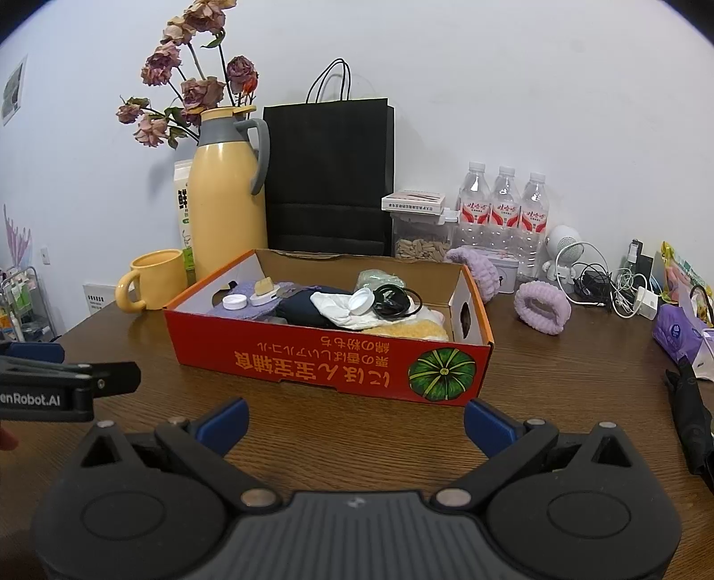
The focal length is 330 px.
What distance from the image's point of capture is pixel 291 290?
39.5 cm

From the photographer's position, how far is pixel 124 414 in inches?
10.19

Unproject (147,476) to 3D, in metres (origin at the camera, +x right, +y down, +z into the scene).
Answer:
(-0.044, 0.032, 0.053)

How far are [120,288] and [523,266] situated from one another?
2.345ft

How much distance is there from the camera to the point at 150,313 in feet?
1.486

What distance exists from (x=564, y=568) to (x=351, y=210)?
592mm

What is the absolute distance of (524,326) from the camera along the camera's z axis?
1.454 feet

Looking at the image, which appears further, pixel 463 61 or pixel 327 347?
pixel 463 61

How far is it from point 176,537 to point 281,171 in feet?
2.100

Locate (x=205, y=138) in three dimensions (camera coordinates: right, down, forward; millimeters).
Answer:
(-248, -299, 439)

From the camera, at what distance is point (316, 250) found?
62.3 cm

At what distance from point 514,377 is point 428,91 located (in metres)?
0.556

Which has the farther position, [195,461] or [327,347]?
[327,347]

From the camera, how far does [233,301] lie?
374 millimetres

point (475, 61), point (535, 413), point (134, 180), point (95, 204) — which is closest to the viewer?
point (535, 413)

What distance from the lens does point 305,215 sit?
1.973ft

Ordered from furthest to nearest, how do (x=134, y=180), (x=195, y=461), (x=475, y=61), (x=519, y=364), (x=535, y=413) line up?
(x=134, y=180)
(x=475, y=61)
(x=519, y=364)
(x=535, y=413)
(x=195, y=461)

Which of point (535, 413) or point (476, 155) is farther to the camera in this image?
point (476, 155)

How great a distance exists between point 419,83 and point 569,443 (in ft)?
2.242

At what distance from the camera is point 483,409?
4.63 inches

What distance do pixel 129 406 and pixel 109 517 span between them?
0.991 feet

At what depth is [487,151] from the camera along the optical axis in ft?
1.848

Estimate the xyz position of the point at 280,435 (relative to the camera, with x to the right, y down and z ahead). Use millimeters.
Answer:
(-64, 95, 260)
